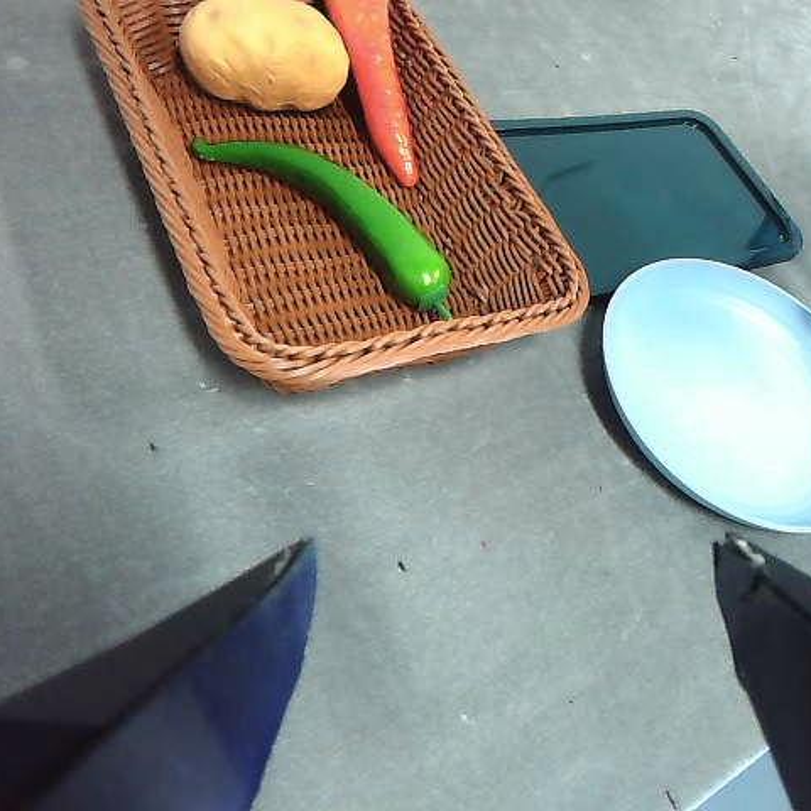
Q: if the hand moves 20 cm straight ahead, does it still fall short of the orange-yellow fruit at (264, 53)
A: Yep.
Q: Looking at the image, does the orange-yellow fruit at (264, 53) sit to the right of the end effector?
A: Nope.
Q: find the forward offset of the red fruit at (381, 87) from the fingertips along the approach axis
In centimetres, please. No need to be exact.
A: Approx. 39 cm.
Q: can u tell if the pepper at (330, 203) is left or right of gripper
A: Left.
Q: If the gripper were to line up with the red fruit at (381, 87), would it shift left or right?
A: Left.
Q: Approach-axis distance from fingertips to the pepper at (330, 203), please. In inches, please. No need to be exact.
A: Approx. 13 in.
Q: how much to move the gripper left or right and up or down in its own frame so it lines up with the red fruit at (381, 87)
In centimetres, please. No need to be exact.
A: Left by 8 cm, then up by 9 cm.
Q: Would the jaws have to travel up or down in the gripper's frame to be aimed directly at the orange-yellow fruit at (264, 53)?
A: Up.
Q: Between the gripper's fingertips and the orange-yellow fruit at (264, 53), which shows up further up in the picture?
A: The orange-yellow fruit at (264, 53).
